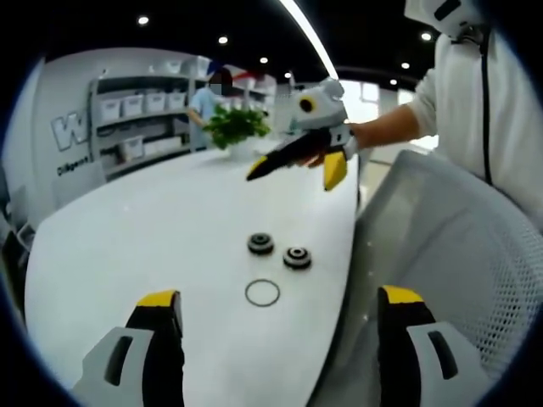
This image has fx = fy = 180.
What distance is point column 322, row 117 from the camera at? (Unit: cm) 23.5 centimeters
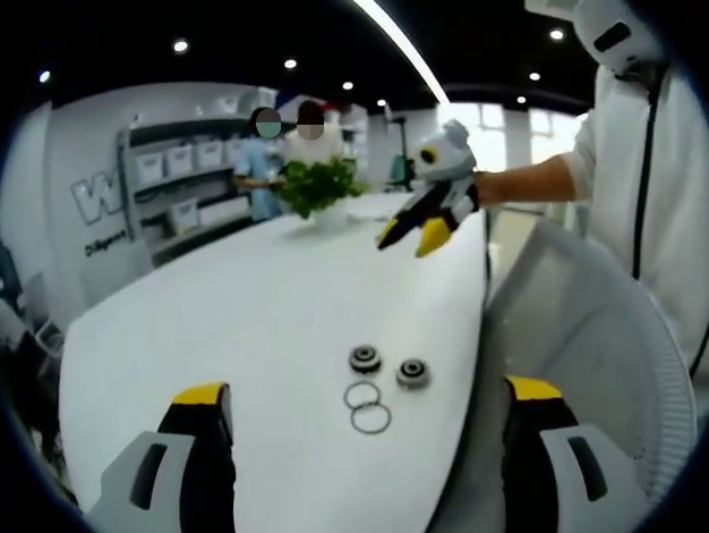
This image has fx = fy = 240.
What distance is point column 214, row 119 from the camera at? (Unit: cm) 175.6 centimeters
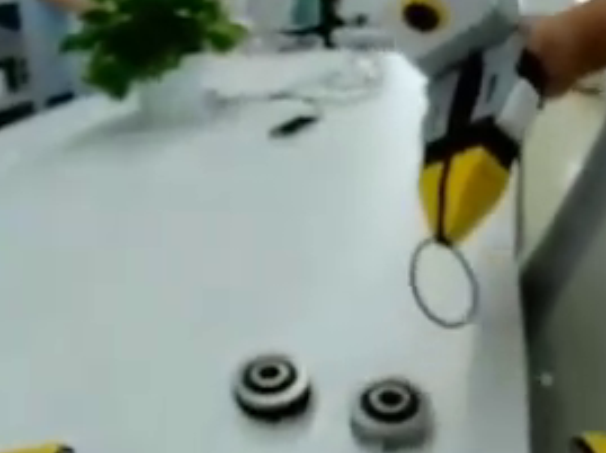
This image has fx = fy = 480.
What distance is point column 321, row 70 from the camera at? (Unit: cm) 134.1 centimeters
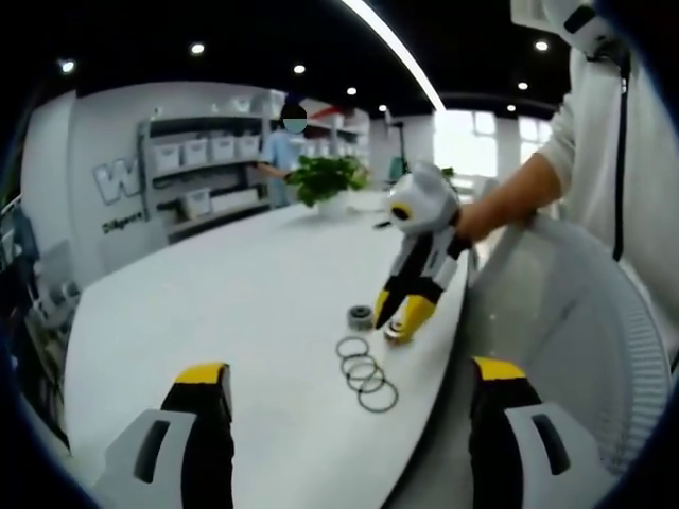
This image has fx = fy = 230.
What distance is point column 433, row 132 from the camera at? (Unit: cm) 435.4 centimeters
